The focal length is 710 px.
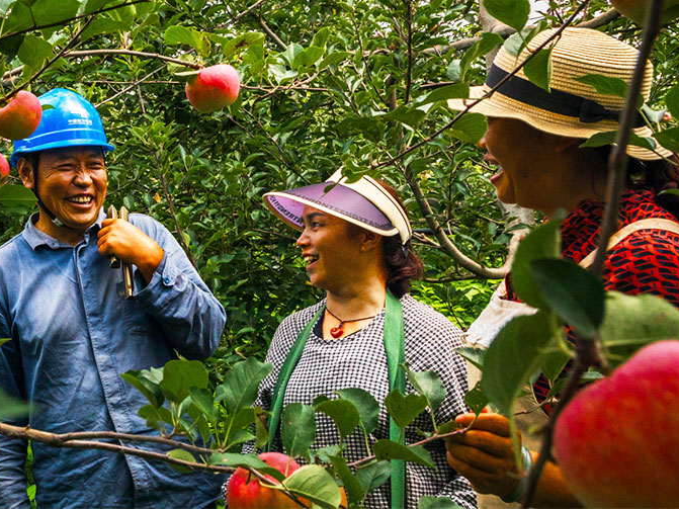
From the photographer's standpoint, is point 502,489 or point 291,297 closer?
point 502,489

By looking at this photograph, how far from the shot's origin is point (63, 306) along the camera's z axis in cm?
204

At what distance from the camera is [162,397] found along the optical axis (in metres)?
0.88

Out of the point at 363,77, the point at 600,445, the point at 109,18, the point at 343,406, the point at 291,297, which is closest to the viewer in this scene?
the point at 600,445

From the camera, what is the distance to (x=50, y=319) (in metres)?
2.00

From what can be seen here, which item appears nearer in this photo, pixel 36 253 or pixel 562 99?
pixel 562 99

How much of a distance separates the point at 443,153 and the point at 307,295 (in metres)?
0.96

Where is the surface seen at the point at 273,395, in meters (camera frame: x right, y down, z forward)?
(-0.20, 0.43, 2.15)

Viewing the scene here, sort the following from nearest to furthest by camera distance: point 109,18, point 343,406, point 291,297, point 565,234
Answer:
point 343,406
point 109,18
point 565,234
point 291,297

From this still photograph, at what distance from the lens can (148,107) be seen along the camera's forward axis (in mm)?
3746

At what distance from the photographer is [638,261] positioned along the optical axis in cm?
104

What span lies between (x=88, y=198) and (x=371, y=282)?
926 millimetres

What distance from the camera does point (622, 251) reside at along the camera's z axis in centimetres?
107

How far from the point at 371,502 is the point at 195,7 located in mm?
1308

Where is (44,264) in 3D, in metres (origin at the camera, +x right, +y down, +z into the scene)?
(-0.88, 0.03, 2.10)

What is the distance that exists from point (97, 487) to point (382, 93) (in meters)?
1.64

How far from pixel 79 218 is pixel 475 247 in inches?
67.3

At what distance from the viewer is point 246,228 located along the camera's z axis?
3.14 meters

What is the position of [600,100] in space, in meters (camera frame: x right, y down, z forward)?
(0.45, -0.27, 1.23)

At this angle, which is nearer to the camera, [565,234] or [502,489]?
[502,489]

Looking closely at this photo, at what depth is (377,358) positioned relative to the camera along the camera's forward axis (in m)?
2.06

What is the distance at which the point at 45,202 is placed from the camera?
2.12 m

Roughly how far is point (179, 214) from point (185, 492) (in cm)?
116
